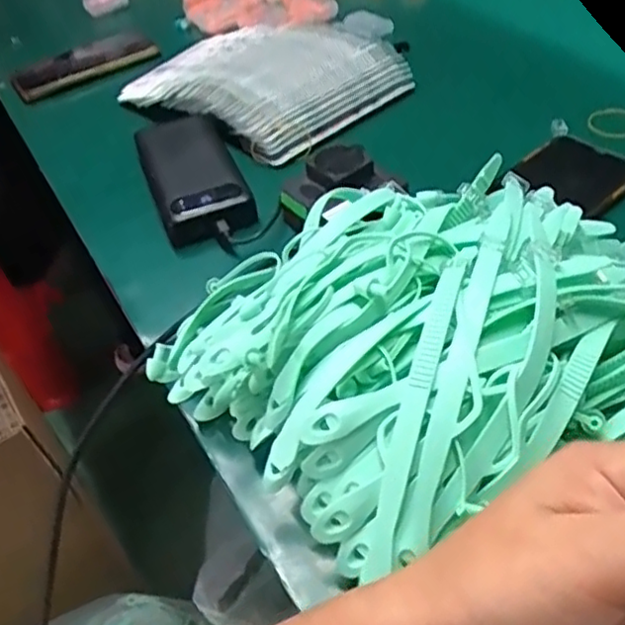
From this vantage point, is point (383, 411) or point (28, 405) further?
point (28, 405)

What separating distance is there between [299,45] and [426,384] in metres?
0.393

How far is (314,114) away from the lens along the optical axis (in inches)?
22.25

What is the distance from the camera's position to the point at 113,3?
0.769m

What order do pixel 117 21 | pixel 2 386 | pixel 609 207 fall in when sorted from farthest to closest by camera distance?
pixel 2 386, pixel 117 21, pixel 609 207

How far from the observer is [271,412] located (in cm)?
35.2

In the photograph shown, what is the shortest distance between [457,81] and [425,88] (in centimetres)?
4.4

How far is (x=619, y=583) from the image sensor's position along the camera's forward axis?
16.9 cm

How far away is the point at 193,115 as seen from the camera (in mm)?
584

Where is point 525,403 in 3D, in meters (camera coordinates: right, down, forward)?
(0.098, 0.042, 0.296)

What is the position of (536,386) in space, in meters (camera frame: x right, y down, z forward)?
(0.104, 0.034, 0.301)

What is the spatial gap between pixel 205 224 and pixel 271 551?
25.7 centimetres

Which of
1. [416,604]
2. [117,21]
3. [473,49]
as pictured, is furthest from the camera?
[117,21]

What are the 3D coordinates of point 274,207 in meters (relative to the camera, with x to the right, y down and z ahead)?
(-0.030, -0.082, 0.505)

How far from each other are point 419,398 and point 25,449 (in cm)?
51.6

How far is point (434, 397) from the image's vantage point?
0.304m

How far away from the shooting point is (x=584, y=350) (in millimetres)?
323

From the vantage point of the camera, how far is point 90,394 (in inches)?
54.06

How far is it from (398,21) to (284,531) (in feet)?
1.932

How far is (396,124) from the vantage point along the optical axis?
2.012 feet

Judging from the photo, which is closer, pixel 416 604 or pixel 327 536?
pixel 416 604

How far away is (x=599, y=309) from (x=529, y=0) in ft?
1.859

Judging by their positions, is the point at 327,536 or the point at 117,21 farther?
the point at 117,21
